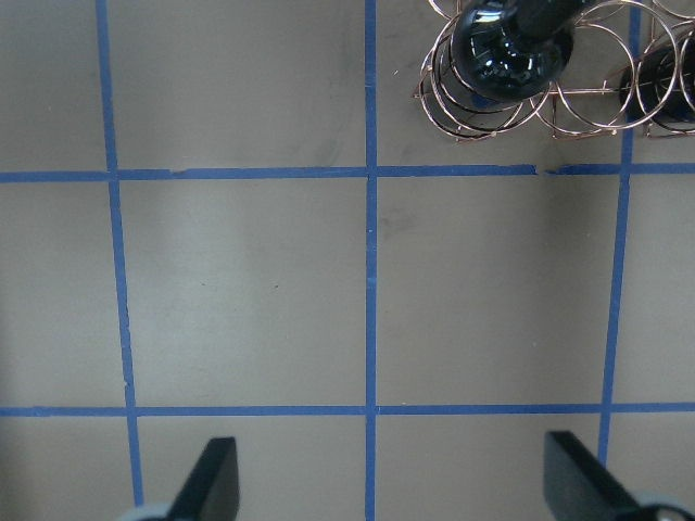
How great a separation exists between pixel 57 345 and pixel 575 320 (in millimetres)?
517

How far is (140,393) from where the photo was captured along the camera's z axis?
51.1 centimetres

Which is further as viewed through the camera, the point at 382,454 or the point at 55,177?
the point at 382,454

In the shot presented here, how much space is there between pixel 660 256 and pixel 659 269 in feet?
0.04

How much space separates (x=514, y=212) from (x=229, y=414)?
1.141 ft

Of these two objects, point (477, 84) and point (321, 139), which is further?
point (321, 139)

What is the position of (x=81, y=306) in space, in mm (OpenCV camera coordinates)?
(-269, 49, 496)

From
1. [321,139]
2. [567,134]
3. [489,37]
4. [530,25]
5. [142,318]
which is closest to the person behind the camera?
[530,25]

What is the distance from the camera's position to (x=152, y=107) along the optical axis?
1.521 ft

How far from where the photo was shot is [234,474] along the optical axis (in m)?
0.14

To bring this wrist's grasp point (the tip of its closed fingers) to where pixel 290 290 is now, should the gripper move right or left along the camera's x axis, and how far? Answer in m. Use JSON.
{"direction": "left", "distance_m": 0.073}

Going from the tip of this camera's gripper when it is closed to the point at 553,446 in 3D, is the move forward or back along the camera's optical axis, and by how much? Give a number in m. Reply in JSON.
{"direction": "back", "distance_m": 0.021}

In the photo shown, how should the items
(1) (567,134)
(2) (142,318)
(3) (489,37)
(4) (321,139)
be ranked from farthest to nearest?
(2) (142,318), (4) (321,139), (1) (567,134), (3) (489,37)

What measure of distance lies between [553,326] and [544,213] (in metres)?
0.11

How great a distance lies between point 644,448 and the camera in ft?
1.69

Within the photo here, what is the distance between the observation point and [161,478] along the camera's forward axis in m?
0.53

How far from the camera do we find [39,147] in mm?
470

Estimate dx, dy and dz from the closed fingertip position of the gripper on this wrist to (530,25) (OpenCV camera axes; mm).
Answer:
(78, -177, 92)

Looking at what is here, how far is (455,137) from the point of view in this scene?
0.46 meters

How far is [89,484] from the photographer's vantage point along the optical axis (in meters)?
0.53

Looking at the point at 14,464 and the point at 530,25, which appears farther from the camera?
the point at 14,464

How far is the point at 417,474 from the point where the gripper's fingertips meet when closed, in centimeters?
40.5

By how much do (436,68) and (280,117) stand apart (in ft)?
0.50

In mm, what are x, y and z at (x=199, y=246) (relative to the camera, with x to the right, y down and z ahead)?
(-149, -10, 485)

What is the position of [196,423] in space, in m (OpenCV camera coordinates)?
(-0.163, 0.172, 0.517)

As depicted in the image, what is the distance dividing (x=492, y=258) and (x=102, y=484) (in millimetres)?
469

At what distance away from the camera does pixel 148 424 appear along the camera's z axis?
51.7cm
